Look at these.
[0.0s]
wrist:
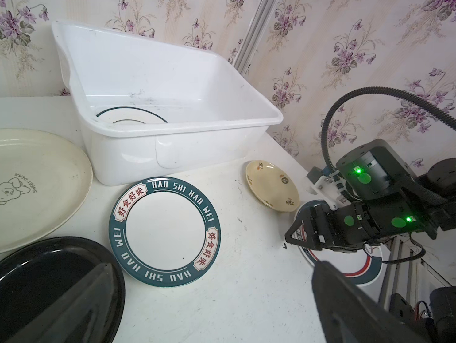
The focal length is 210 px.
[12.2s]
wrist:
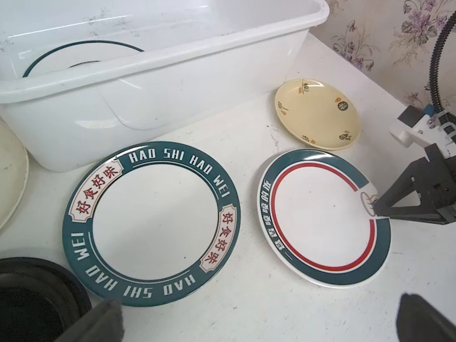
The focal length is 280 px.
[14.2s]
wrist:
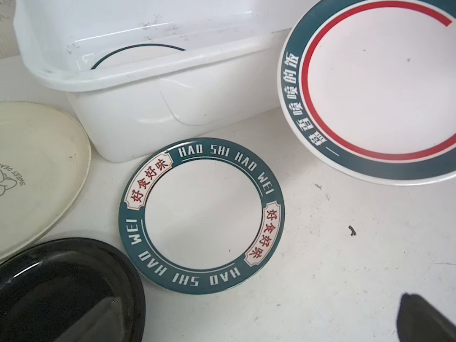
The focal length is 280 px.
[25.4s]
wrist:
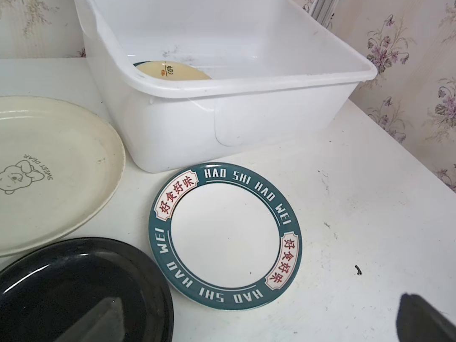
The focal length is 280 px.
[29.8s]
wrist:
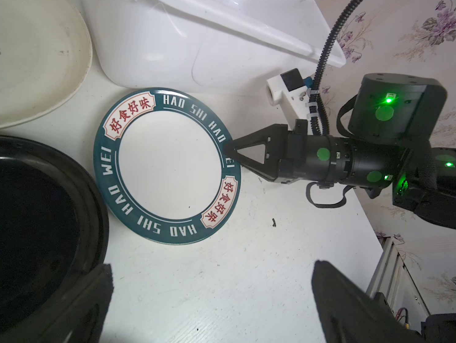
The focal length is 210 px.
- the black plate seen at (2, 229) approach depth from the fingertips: 55 millimetres
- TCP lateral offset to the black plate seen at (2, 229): left 156 millimetres
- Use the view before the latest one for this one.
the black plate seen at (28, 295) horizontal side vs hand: left
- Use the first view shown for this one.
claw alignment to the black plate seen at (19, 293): left 212 millimetres; down 140 millimetres
